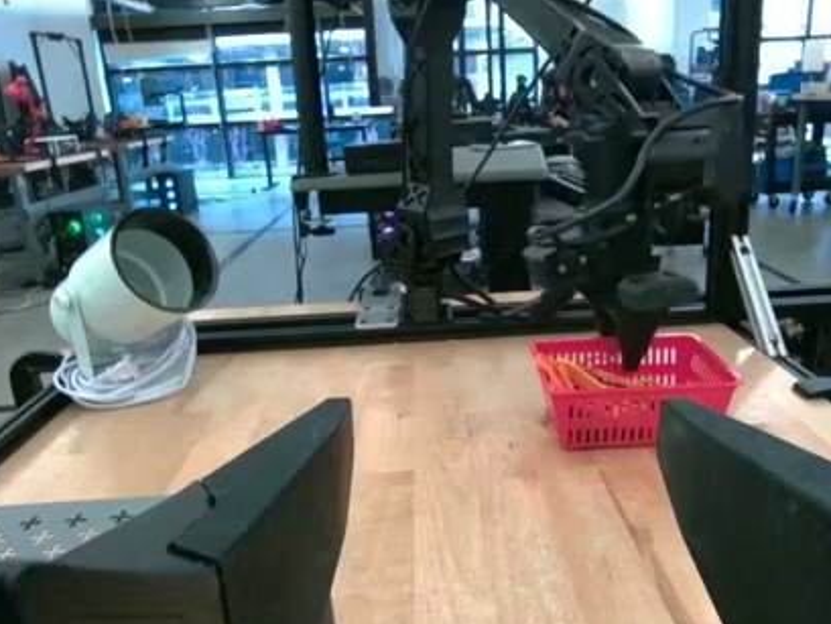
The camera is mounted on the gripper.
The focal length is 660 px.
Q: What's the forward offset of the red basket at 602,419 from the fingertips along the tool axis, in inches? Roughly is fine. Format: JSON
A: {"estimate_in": 14}
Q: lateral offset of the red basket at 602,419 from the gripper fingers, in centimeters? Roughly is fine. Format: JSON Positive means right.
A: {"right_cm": 11}
